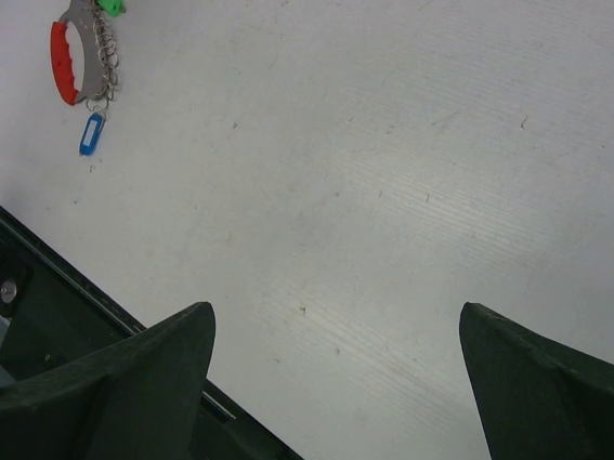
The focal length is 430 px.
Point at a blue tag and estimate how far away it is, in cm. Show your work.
Position in the image: (94, 123)
Opposite edges: (84, 155), (98, 114)
Apparent size = √((98 − 84)² + (155 − 114)²) = 43 px
Physical size ≈ 4.9 cm
Distance = focal length × physical size / apparent size = 430 × 4.9 / 43 = 49.0 cm
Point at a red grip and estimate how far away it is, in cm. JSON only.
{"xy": [61, 60], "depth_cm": 51.5}
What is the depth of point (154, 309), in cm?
43.0
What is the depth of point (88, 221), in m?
0.48
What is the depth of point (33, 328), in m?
0.50
